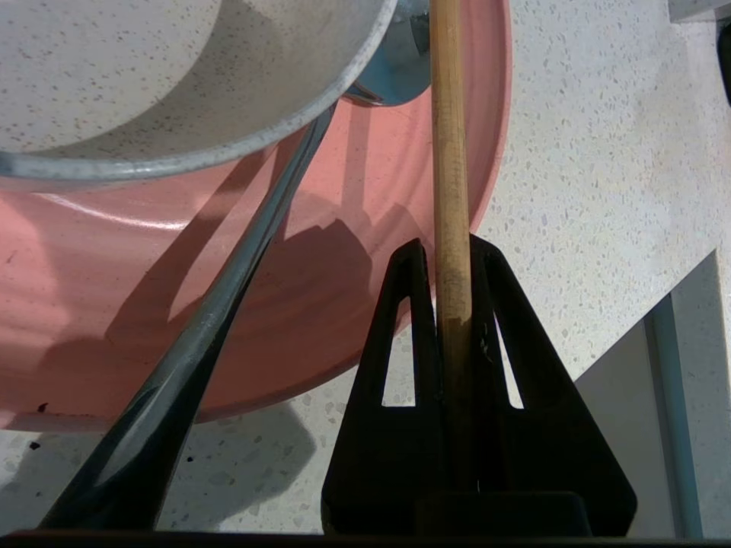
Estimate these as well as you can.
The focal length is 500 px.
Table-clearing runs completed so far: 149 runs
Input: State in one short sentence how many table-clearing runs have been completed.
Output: So far, 149 runs have been completed.
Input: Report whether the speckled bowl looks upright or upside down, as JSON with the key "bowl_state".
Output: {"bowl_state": "upright"}
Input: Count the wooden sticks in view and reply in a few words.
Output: One wooden stick.
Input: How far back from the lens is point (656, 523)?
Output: 51.8 centimetres
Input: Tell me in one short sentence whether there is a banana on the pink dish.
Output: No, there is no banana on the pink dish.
